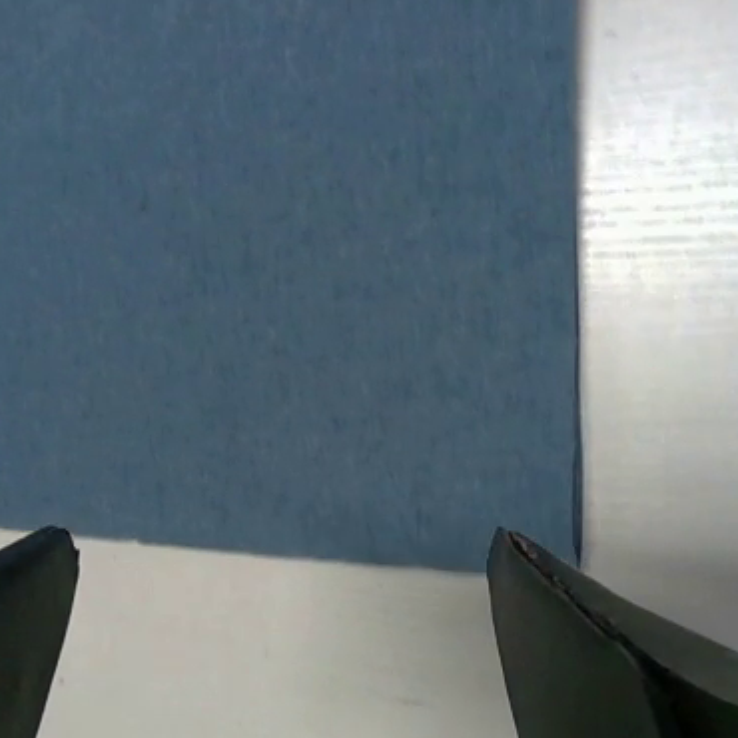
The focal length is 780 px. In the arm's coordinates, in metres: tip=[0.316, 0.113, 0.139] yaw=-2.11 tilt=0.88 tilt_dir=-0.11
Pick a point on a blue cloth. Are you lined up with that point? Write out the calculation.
Blue cloth: pixel (146, 256)
Spot straight below the gripper: (465, 477)
Gap right in the picture ~ -0.127 m
Gap up in the picture ~ 0.078 m
Picture right, in the arm's axes = (cos(yaw), sin(yaw)) = (cos(-2.11), sin(-2.11)) = (-0.513, -0.858)
Picture up, in the arm's axes = (-sin(yaw), cos(yaw)) = (0.858, -0.513)
Move = gap right * picture right + gap up * picture up = -0.127 * (-0.513, -0.858) + 0.078 * (0.858, -0.513) = (0.132, 0.069) m
Target = tip + move = (0.316, 0.113) + (0.132, 0.069) = (0.448, 0.182) m
Distance to move = sqrt(0.132**2 + 0.069**2) = 0.149 m
Lined up (within 0.02 m)? 0.149 >= 0.02, so no
